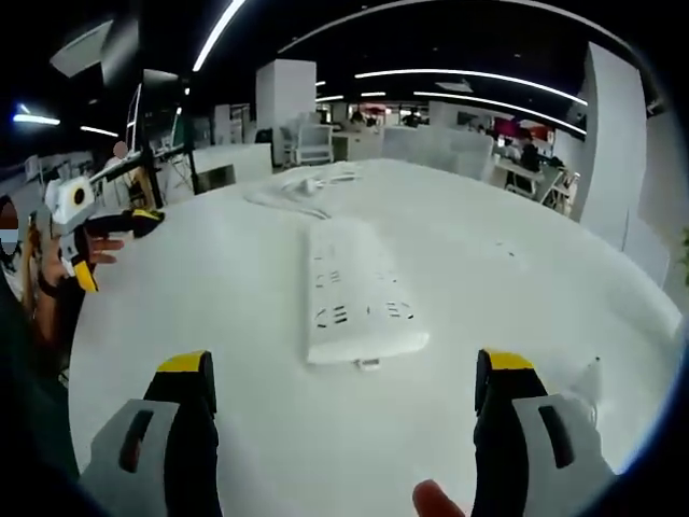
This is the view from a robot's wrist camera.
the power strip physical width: 0.09 meters
